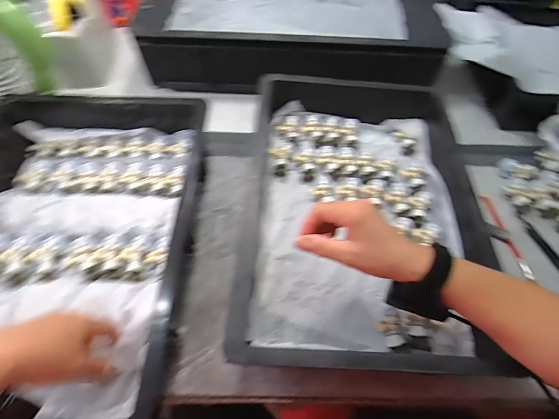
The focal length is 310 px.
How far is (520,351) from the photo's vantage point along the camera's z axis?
28.0 cm

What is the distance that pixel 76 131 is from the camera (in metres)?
0.52

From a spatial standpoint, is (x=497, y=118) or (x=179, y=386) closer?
(x=179, y=386)

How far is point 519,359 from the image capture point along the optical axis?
11.10 inches

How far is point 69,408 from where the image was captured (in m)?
0.32

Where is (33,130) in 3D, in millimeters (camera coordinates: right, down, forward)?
(-370, -120, 502)

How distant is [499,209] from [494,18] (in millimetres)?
420

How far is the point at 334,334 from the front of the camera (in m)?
0.39

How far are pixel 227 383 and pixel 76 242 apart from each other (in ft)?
0.86

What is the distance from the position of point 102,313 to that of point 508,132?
28.01 inches

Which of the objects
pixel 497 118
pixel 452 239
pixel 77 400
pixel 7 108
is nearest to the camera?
pixel 77 400

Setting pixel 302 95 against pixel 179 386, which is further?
pixel 302 95

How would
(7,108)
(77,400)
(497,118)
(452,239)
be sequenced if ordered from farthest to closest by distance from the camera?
(497,118) > (7,108) > (452,239) > (77,400)

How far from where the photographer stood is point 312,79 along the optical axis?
21.30 inches

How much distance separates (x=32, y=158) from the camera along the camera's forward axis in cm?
50.3

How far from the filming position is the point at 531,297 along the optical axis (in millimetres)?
282

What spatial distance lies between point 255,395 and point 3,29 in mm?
569

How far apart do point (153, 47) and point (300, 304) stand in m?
0.51

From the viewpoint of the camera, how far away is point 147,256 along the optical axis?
16.65 inches

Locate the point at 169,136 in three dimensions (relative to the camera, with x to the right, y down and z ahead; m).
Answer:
(-0.179, -0.120, 0.532)

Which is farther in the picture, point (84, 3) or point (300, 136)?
point (84, 3)

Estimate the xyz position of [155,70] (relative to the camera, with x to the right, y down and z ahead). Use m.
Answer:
(-0.230, -0.261, 0.605)

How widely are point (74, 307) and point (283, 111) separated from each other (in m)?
0.42
